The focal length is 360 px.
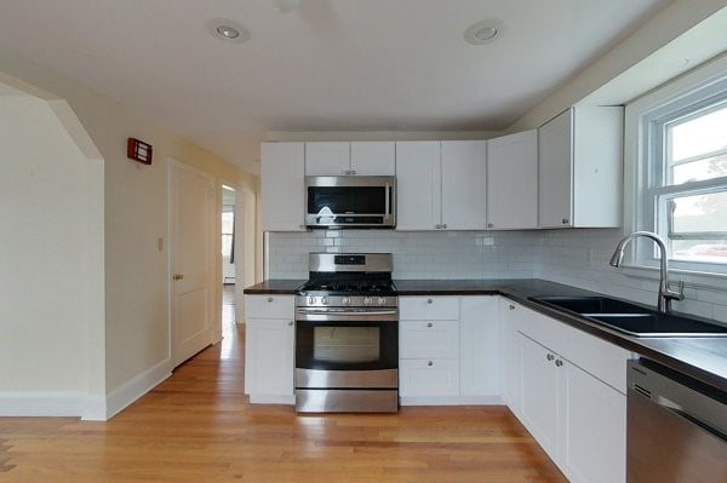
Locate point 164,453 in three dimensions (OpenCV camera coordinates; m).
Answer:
(-1.22, 1.30, 2.18)

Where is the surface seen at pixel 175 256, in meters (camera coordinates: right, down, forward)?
(-1.86, 0.14, 3.52)

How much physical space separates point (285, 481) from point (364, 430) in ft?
2.19

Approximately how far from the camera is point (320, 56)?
2014mm

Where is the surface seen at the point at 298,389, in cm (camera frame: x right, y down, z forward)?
(-49, 111, 268)

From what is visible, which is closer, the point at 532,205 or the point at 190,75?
the point at 190,75

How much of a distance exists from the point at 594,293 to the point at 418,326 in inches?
48.8

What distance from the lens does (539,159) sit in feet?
8.87

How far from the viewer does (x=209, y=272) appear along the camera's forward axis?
424cm

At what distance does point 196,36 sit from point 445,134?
2.26 metres

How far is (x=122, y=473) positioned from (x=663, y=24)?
3544mm

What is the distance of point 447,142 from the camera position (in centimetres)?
310

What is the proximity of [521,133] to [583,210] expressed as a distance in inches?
33.1

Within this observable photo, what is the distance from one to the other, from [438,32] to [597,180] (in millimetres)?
1417

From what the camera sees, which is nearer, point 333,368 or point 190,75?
point 190,75

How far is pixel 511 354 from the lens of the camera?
2551 mm

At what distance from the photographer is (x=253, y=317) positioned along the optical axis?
277 cm

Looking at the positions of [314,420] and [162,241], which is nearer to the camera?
[314,420]

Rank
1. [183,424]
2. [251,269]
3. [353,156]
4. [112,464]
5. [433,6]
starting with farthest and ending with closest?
[251,269]
[353,156]
[183,424]
[112,464]
[433,6]

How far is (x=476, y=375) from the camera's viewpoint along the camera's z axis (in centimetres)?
274

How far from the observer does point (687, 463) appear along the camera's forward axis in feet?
3.67

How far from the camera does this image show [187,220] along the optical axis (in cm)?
373

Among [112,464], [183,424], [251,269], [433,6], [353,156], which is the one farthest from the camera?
[251,269]
